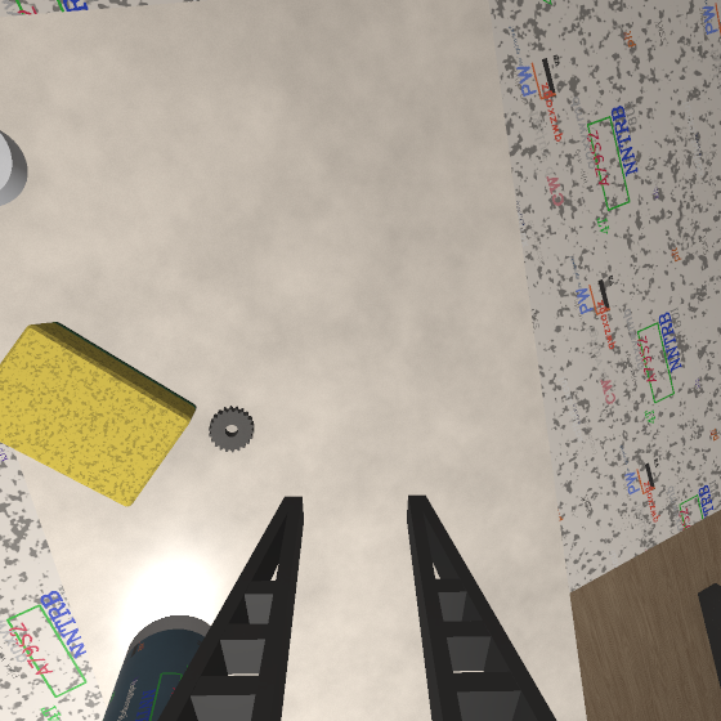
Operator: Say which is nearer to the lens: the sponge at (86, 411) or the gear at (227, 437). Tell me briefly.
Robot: The sponge, it seems.
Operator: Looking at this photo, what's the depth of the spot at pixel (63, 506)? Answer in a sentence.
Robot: I'd say 30.9 centimetres.
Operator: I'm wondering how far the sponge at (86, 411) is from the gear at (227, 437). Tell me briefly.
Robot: Straight line: 8.6 centimetres.
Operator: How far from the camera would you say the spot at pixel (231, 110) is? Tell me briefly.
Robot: Roughly 30.1 centimetres from the viewpoint.
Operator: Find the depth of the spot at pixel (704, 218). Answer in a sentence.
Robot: It's 39.6 centimetres away.
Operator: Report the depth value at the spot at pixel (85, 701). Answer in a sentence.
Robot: I'd estimate 32.9 centimetres.
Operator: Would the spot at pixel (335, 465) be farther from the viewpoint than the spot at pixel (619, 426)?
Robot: No.
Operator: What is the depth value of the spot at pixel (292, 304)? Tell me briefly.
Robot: 32.6 centimetres.
